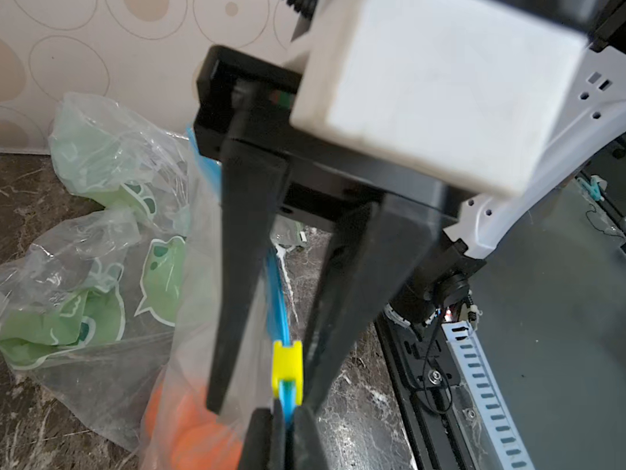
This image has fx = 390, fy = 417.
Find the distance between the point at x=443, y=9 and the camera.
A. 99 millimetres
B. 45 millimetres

B. 45 millimetres

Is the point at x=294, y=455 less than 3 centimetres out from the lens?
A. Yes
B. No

B. No

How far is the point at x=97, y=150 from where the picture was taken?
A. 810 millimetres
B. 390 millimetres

B. 390 millimetres

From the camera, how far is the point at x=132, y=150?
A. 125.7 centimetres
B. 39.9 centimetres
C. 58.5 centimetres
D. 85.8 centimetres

B. 39.9 centimetres

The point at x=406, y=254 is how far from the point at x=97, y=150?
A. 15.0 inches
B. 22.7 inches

A. 15.0 inches

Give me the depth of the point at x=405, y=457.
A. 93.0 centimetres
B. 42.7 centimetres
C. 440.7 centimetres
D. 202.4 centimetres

B. 42.7 centimetres

